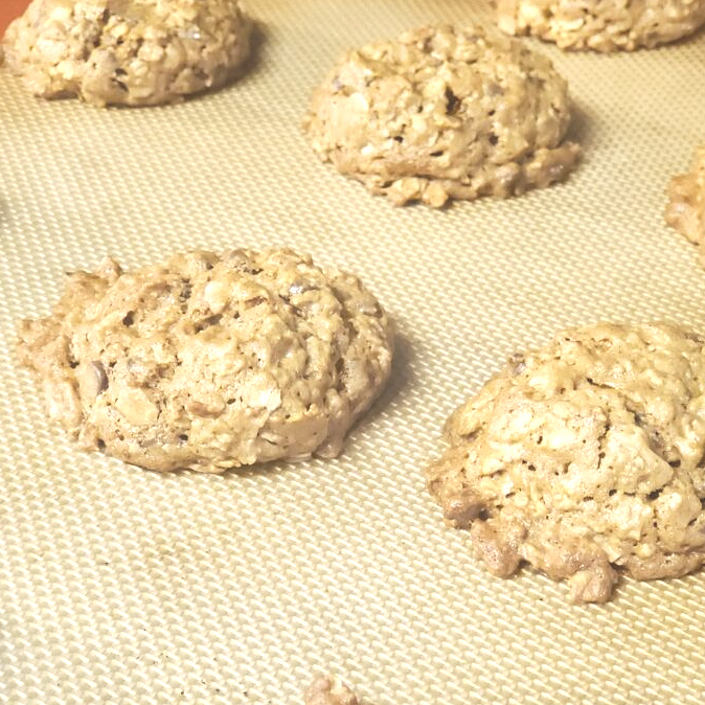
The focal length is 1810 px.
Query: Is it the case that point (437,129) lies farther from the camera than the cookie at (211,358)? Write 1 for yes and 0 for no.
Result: 1
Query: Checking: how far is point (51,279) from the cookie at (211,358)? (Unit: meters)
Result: around 0.057 m
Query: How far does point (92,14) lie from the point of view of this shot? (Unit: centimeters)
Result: around 40.3 cm
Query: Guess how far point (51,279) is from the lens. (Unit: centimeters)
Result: around 36.9 cm
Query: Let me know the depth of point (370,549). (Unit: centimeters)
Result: around 32.7 cm
